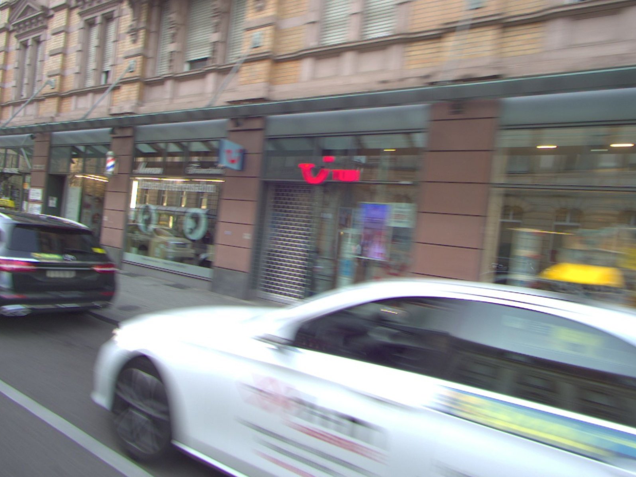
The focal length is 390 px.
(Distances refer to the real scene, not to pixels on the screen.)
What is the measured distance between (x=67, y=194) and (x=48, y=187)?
50.6 inches

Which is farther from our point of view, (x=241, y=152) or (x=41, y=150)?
(x=41, y=150)

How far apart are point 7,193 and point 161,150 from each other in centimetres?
842

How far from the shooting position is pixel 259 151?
8.24 metres

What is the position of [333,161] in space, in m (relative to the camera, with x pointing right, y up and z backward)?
(0.28, 1.36, -7.25)

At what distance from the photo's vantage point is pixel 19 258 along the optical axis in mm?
4552

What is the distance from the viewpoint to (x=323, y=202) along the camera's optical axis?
3370 cm

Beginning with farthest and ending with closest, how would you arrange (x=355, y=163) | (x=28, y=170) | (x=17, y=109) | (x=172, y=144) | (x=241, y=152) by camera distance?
(x=17, y=109) → (x=28, y=170) → (x=172, y=144) → (x=241, y=152) → (x=355, y=163)

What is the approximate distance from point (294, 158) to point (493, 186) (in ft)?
12.2

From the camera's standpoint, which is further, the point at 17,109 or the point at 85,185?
the point at 17,109

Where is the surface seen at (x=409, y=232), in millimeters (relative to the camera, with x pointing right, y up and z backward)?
(1666, 104, -7213)

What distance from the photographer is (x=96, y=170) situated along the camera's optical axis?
444 inches

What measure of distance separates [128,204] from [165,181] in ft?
5.04

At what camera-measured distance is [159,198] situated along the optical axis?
48.7 feet

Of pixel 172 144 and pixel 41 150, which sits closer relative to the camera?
pixel 172 144

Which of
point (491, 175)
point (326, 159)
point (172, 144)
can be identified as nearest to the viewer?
point (491, 175)

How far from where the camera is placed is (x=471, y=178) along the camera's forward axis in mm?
6161

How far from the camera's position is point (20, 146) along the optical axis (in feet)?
44.9

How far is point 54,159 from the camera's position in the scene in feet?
40.9

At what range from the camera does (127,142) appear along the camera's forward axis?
10529mm

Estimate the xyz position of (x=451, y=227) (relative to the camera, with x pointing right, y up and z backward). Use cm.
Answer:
(210, 17, -624)

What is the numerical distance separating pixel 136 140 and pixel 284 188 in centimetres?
479

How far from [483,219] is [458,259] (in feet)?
2.27
